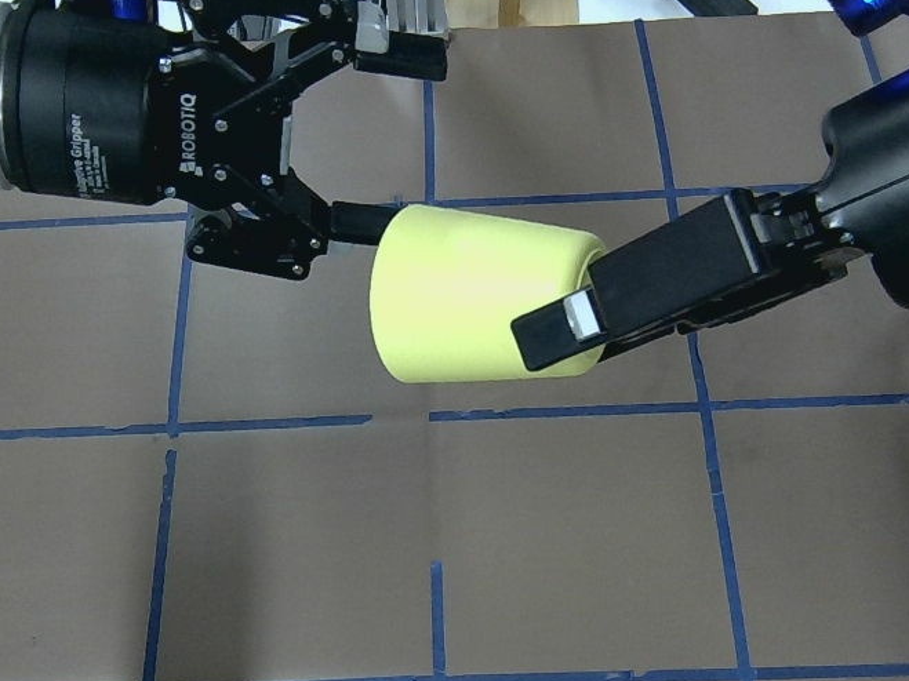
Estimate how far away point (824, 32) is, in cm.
104.7
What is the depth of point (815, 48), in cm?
103.7
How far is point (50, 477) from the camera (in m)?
0.877
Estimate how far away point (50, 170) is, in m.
0.388
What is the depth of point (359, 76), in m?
1.056
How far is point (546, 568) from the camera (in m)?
0.821
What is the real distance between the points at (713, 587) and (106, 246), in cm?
67.4
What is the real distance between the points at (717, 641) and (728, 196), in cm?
57.4
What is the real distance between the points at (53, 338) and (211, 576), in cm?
30.3
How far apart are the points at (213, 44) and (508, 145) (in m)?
0.667
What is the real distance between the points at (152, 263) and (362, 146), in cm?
25.2
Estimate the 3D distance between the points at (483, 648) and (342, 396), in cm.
26.6
